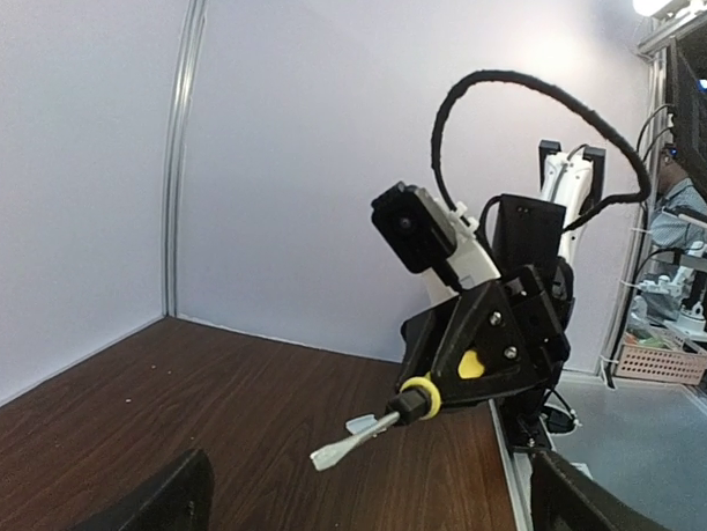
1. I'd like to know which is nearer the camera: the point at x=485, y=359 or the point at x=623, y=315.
The point at x=485, y=359.
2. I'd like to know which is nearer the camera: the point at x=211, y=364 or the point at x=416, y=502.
The point at x=416, y=502.
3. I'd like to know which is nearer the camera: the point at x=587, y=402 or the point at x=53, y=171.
The point at x=53, y=171.
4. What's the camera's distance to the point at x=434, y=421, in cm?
Roughly 54.9 cm.
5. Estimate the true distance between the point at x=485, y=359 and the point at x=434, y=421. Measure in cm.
Roughly 39.9 cm.
